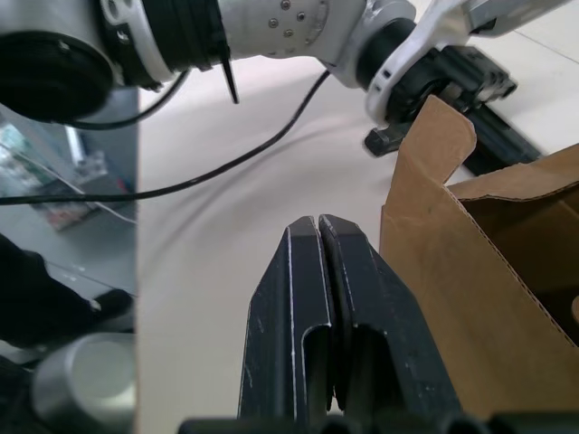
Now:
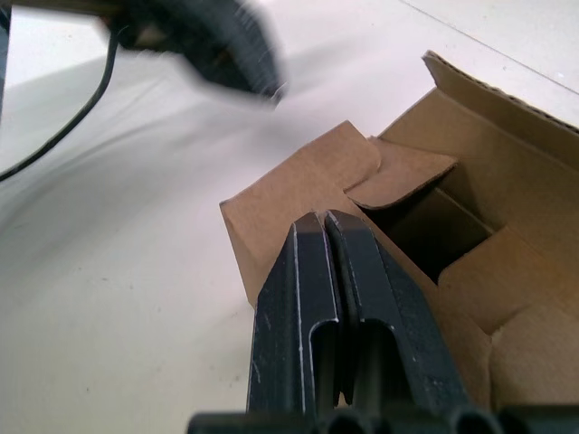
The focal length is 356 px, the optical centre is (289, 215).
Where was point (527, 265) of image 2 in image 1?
out of view
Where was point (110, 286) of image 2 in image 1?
[239, 283]
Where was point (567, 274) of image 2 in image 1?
out of view
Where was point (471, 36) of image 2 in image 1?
out of view
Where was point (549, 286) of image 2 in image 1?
out of view
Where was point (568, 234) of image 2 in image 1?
out of view
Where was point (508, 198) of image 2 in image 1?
out of view
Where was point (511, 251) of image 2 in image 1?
out of view
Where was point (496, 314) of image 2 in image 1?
out of view
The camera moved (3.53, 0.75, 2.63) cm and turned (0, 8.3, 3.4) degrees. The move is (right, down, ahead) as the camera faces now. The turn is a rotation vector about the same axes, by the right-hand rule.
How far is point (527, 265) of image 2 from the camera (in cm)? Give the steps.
In image 1: out of view, so can't triangulate
Depth: about 9.3 cm
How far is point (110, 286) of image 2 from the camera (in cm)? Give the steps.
In image 1: (239, 283)
Lens distortion: small
Corrected for the turn = (239, 283) rotated by (0, -8.3, -3.4) degrees = (189, 290)
Parallax in x = 189 - 110 = 79 px
Pixels from centre = 189 - 289 = -100 px
Depth = (focal length * move right - pixels from centre * move ahead) / parallax = (356 * 3.53 - (-100) * 2.63) / 79 = (1256.68 - (-263)) / 79 = 1519.68 / 79 = 19.2 cm
